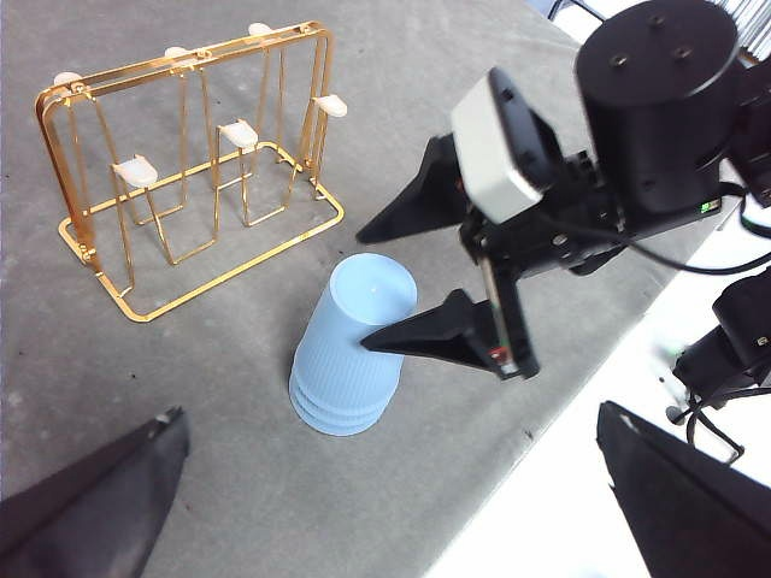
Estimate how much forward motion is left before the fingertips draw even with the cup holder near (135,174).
That'd be 25.4 cm.

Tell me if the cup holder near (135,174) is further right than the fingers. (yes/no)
no

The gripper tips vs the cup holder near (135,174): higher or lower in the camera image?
In the camera image, the gripper tips appear lower than the cup holder near (135,174).

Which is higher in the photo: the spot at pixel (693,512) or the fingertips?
The fingertips are higher in the photo.

